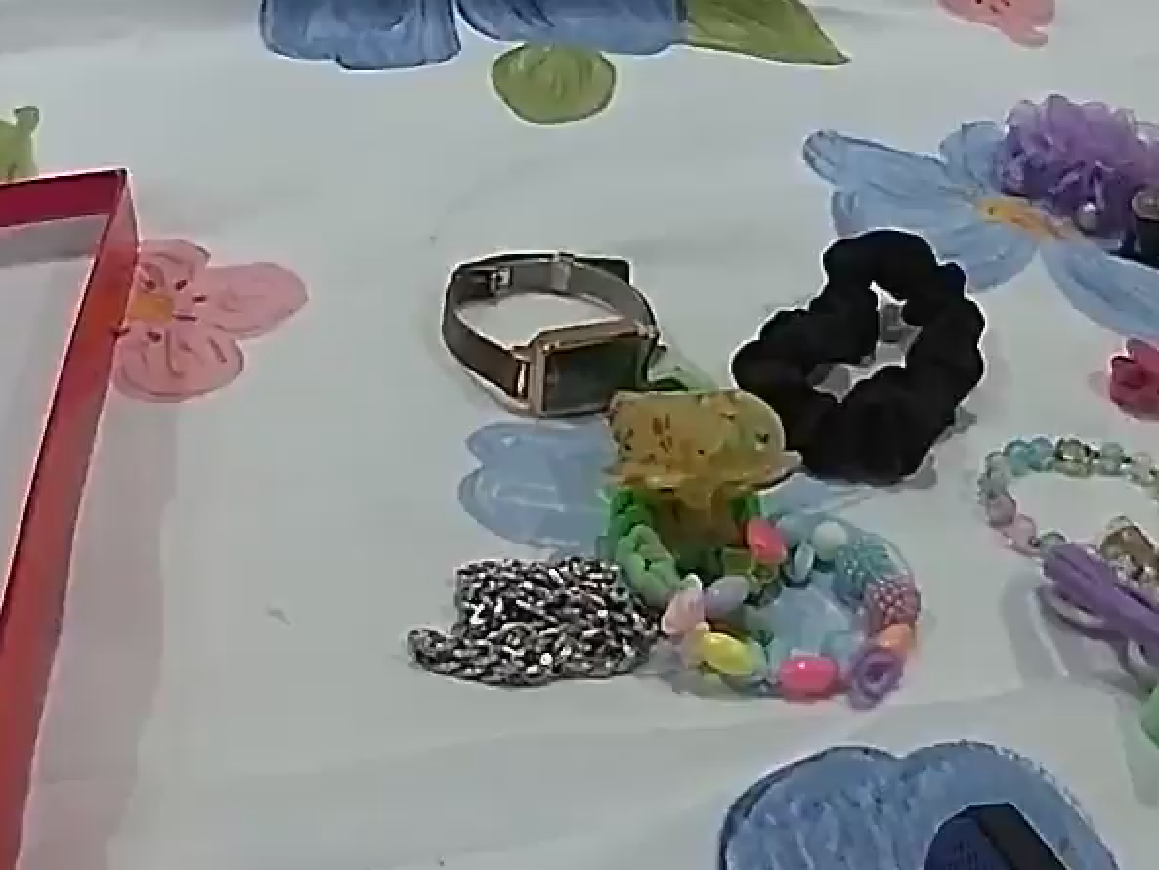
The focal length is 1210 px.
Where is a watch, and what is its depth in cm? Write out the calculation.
Location: (569, 370)
Endpoints: (442, 334), (657, 334)
Span in pixels = 657 - 442 = 215 px
Real span ≈ 5.9 cm
Depth = focal length × real span / span in pixels = 1210 × 5.9 / 215 = 33.2 cm
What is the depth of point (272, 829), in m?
0.217
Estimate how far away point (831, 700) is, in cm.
24.3
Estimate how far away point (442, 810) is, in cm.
21.9
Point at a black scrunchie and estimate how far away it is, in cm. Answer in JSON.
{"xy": [872, 431], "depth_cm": 29.3}
